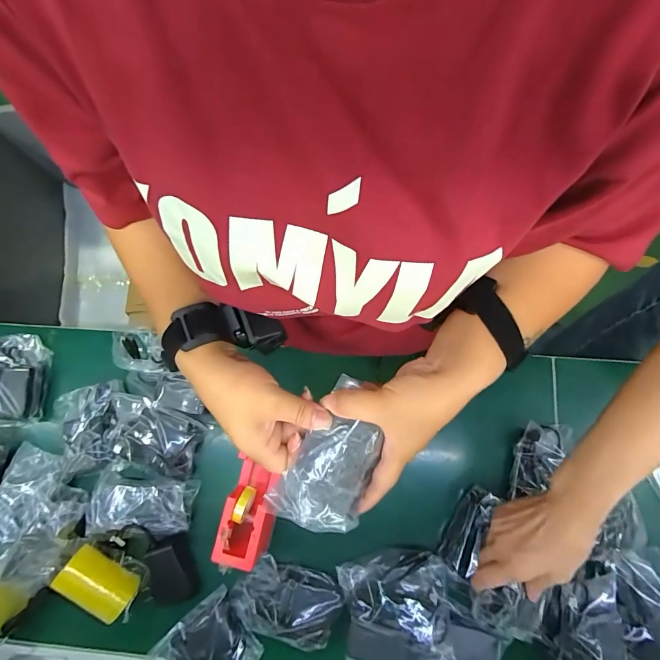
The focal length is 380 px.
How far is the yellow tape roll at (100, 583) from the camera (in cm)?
44.2
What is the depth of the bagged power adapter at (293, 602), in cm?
43.5
